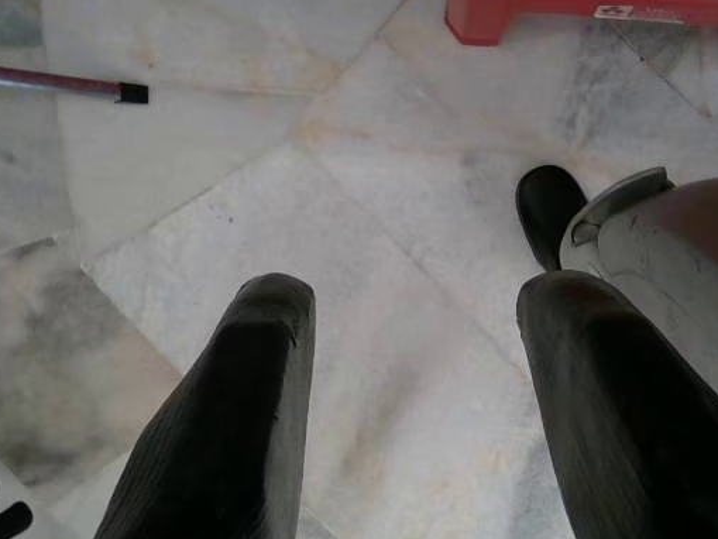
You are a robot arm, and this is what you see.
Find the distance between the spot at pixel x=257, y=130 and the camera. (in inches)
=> 25.6 in
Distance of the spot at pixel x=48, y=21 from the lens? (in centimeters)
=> 68.2 cm
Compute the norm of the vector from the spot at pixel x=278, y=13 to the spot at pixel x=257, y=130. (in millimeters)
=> 129 mm
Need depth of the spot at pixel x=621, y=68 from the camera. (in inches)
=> 22.7 in
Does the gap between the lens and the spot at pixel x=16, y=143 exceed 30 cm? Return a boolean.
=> true
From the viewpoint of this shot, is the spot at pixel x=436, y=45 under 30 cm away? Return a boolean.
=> false
